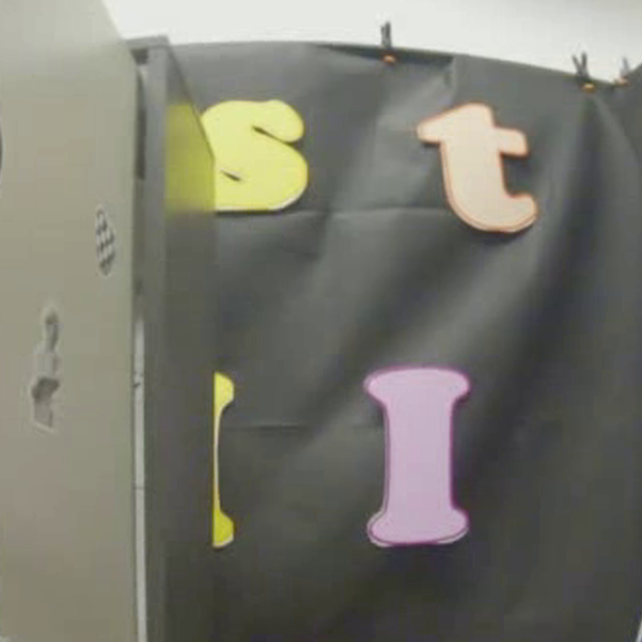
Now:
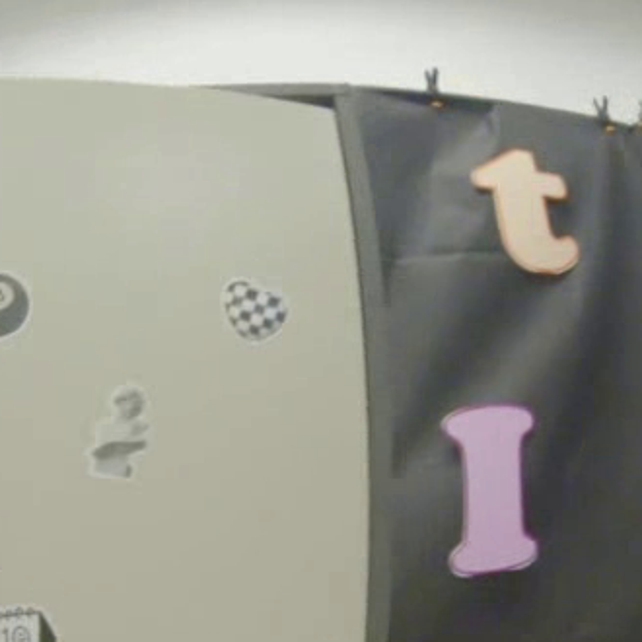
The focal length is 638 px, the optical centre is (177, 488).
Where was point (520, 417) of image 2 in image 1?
[454, 382]
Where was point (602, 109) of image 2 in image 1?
[581, 66]
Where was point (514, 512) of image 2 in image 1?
[442, 483]
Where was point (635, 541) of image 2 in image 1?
[584, 525]
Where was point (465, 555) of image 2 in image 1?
[385, 525]
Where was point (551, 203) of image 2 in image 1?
[508, 159]
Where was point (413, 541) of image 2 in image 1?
[328, 508]
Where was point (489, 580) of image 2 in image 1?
[412, 554]
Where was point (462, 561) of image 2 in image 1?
[380, 531]
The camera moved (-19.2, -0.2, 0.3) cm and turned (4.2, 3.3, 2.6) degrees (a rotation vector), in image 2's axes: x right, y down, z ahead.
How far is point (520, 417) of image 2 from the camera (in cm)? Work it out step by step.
Match in image 1: (454, 382)
Lens distortion: too large to triangulate
Depth by eye ≈ 91.6 cm
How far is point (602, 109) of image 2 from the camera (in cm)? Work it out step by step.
Match in image 1: (581, 66)
Lens distortion: too large to triangulate
Depth by eye ≈ 85.8 cm
